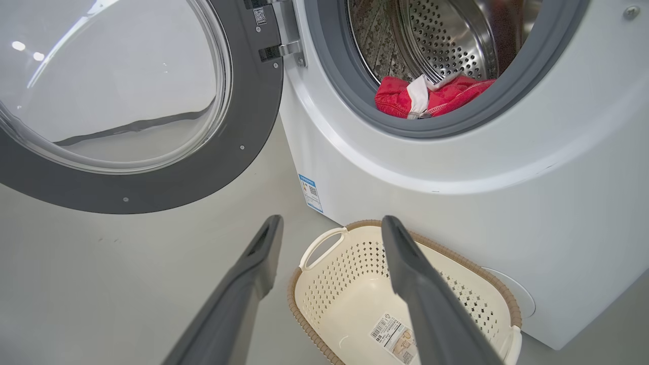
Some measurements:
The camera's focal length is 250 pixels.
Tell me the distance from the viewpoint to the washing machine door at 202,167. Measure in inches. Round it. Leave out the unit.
17
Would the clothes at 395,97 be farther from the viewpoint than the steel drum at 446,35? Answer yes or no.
no
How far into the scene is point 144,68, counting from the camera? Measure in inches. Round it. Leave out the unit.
14
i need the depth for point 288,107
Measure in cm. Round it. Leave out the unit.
53
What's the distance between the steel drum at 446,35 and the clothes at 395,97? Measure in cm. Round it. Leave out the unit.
36
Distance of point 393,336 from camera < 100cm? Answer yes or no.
yes
